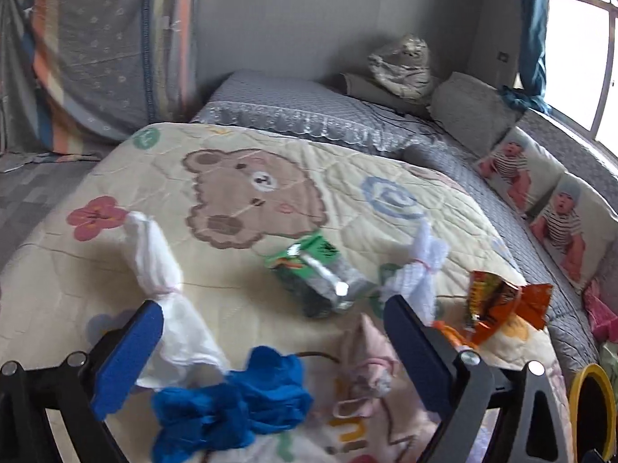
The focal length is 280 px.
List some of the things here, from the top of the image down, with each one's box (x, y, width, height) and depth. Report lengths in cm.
gray pillow: [431, 72, 92, 85]; 134.8 cm
gray pillow: [331, 73, 100, 47]; 164.0 cm
white cloth: [124, 212, 106, 177]; 14.6 cm
white cloth: [380, 220, 70, 106]; 23.5 cm
green snack bag: [266, 232, 103, 86]; 24.3 cm
pink cloth: [333, 314, 64, 105]; 17.9 cm

